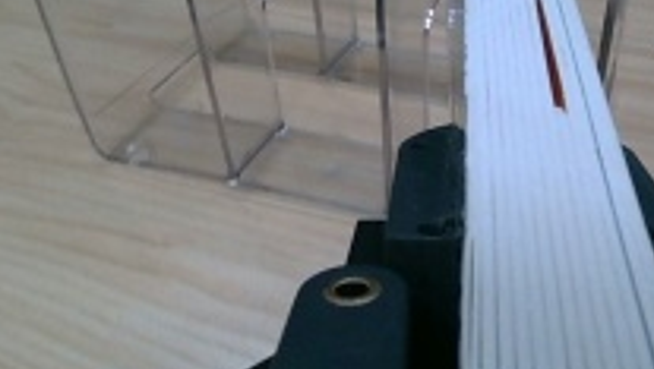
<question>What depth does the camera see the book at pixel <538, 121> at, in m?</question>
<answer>about 0.084 m</answer>
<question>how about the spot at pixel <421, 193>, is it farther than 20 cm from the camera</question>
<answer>no</answer>
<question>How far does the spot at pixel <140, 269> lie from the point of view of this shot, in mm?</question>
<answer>about 309 mm</answer>
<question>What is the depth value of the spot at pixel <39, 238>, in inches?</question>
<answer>about 13.1 in</answer>
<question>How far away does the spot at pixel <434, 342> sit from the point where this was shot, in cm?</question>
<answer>about 8.3 cm</answer>
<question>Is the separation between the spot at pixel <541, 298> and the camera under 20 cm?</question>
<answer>yes</answer>
